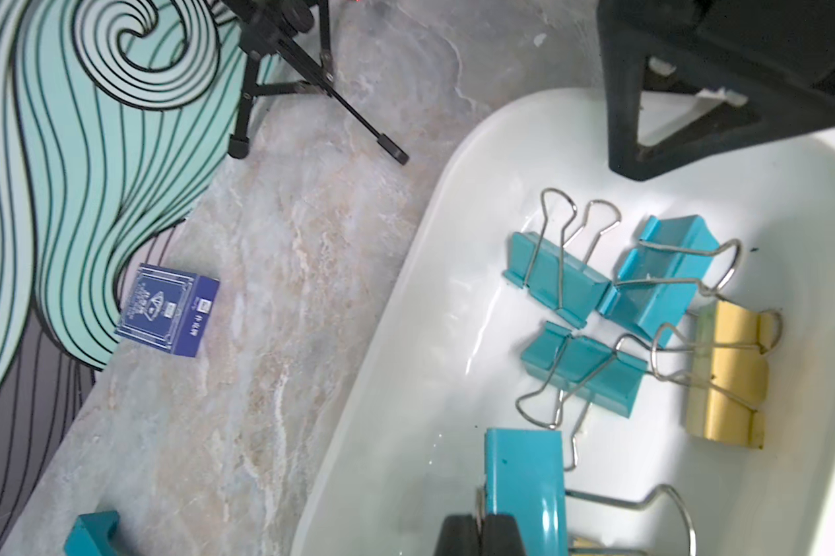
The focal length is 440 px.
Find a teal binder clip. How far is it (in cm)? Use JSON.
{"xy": [651, 293], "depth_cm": 18.9}
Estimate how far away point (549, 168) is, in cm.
22.2
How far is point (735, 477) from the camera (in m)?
0.177
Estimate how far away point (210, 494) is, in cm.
30.5
